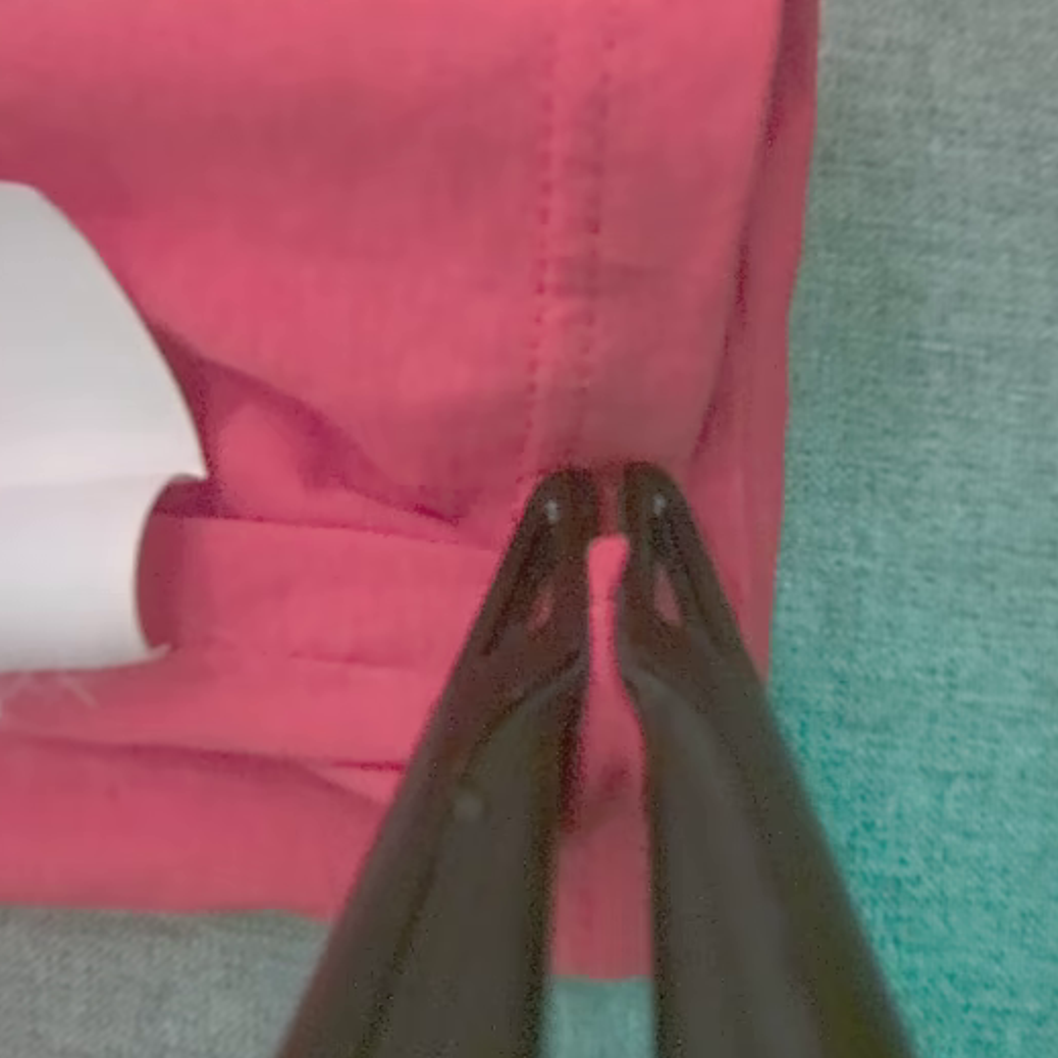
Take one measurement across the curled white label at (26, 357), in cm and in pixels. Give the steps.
Actual span ≈ 4.8 cm
Opposite edges: (25, 185), (28, 670)
Apparent span = √((28 − 25)² + (670 − 185)²) = 485 px
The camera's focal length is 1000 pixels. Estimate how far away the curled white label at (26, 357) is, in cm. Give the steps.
Distance from the camera = focal length × actual span / apparent span = 1000 × 4.8 / 485 = 9.9 cm
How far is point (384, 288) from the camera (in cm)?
9.4
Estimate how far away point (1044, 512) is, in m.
0.106
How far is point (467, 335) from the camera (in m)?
0.092
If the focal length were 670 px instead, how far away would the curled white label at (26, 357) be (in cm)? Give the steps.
Distance from the camera = focal length × actual span / apparent span = 670 × 4.8 / 485 = 6.6 cm
